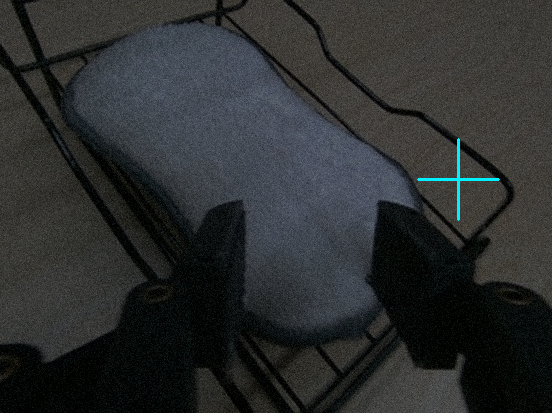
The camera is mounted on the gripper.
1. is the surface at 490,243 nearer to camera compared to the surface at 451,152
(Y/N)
Y
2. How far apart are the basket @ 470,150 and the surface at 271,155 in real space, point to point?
16.3cm
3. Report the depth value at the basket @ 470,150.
24.5cm
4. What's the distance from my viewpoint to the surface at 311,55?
27.4cm
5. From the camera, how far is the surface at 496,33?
34.2cm
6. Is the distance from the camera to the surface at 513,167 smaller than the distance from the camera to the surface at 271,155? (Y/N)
N
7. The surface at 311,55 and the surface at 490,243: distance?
17.5cm
